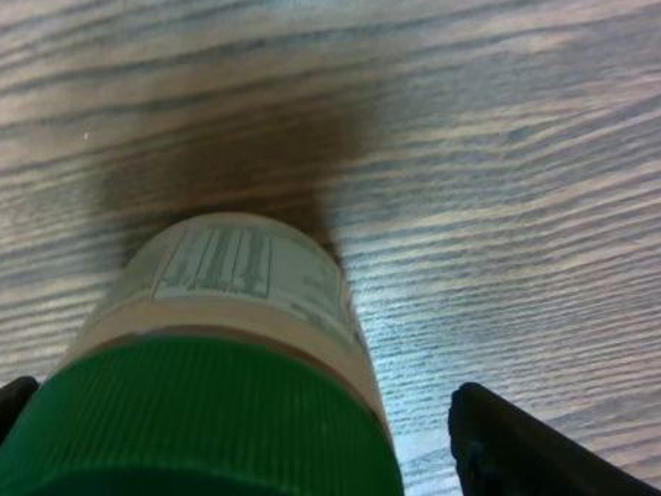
1. Distance of the green-lidded jar from the lens? Answer in cm. Just the number.
6.0
2. In a straight line, how far is the green lid from the fingertips? Answer in cm. Just the number.
4.1
3. The green-lidded jar: how far above or below the gripper axis, as the wrist camera sees it? Answer in cm.
up by 2.7
4. What lateral offset separates the green-lidded jar from the gripper's fingertips? Answer in cm.
left by 0.6
